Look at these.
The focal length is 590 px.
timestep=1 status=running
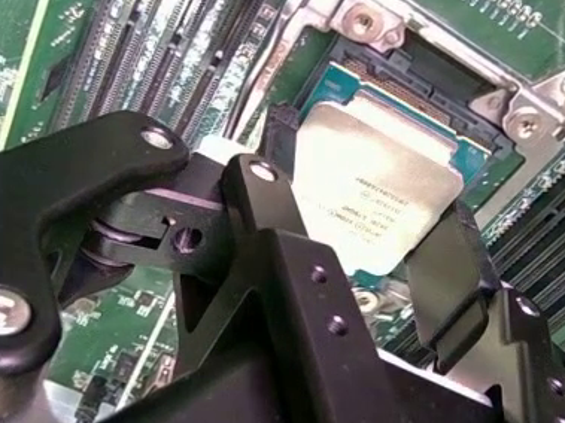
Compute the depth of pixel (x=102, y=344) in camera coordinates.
Approx. 8.3 in.
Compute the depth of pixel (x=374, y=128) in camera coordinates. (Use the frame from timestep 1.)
Approx. 5.4 in.
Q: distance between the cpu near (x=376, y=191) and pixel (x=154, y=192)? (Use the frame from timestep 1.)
Approx. 2.4 in.
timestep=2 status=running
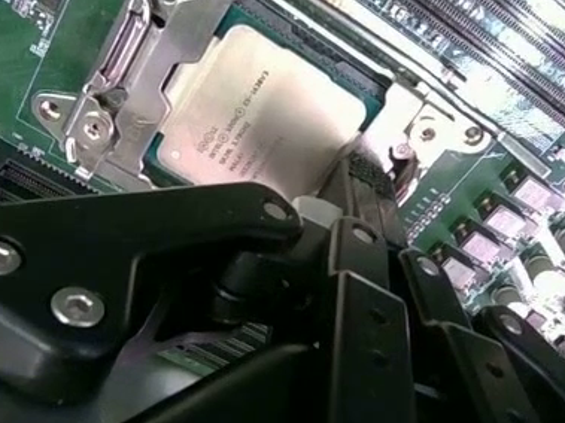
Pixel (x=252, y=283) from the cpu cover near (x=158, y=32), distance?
Approx. 2.6 in.
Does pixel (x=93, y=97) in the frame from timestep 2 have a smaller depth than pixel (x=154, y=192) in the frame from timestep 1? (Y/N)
N.
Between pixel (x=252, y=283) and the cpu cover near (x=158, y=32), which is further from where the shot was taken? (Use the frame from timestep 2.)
The cpu cover near (x=158, y=32).
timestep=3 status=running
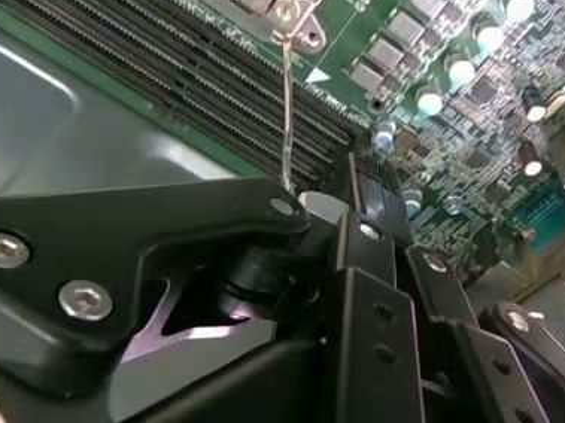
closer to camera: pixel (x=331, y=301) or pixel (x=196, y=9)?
Pixel (x=331, y=301).
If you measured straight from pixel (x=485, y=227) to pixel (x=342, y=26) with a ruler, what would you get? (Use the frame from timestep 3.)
Approx. 3.9 in.
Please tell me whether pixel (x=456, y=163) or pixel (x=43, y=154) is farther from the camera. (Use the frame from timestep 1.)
Pixel (x=456, y=163).
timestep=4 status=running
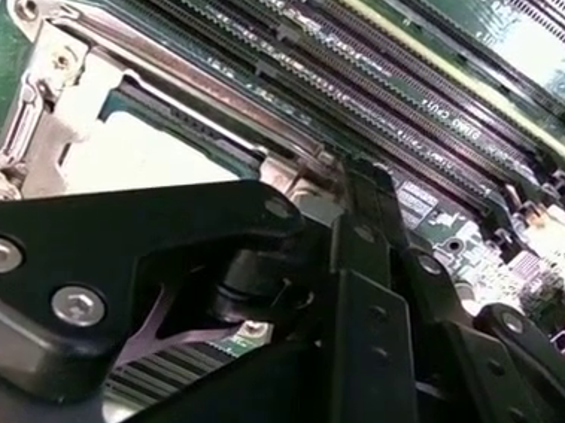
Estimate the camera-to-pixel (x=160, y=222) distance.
Approx. 3.8 in.
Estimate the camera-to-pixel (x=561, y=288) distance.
Approx. 6.7 in.
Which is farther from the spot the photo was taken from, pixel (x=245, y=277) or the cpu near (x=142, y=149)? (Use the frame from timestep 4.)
The cpu near (x=142, y=149).
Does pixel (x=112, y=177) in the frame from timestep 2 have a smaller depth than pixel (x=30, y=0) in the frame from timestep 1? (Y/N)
N.
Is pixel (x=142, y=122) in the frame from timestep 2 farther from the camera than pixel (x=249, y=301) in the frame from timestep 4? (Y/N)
Y.
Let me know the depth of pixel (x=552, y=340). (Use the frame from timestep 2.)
Approx. 7.3 in.
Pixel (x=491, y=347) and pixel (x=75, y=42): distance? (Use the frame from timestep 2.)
Approx. 4.6 in.
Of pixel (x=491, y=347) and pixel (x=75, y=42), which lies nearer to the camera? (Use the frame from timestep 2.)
Pixel (x=491, y=347).
